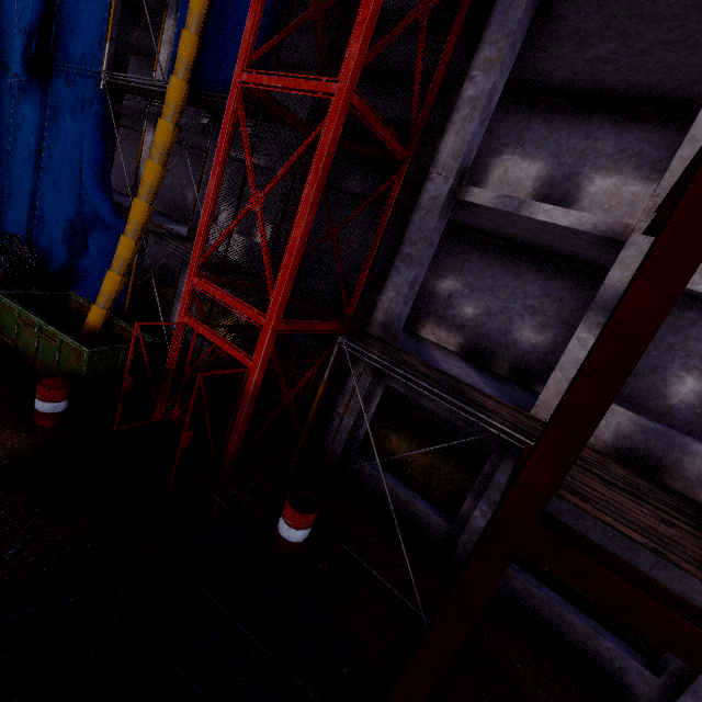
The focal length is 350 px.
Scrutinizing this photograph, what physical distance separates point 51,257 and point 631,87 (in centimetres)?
1990

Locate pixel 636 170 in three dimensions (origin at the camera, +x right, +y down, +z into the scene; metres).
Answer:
(7.36, -4.65, 9.05)

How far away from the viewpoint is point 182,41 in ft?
26.9

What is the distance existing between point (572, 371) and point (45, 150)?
19813 mm

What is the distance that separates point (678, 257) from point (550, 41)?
8.40 meters

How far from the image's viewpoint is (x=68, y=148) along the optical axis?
12.9 meters

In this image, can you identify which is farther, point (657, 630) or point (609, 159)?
point (609, 159)

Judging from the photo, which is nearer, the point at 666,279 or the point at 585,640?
the point at 666,279

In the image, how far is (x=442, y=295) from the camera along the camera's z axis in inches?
466

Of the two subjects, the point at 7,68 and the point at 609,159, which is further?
the point at 7,68

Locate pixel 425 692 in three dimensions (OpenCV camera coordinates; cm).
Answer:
(86, 397, 408)

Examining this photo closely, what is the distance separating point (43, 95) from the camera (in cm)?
1390

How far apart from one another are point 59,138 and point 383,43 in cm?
1419

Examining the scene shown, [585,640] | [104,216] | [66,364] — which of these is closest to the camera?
[585,640]

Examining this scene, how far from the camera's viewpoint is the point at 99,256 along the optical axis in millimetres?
11633

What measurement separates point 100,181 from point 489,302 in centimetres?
1295

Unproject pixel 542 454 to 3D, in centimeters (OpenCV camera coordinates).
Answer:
(181, 98, 332)

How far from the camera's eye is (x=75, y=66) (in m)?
12.4

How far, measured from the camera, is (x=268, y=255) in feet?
21.6

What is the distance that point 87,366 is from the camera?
7.86 metres

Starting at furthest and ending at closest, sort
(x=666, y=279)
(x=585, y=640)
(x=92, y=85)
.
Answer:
(x=92, y=85), (x=585, y=640), (x=666, y=279)

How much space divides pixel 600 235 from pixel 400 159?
4117mm

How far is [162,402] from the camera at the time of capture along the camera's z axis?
8.52 m
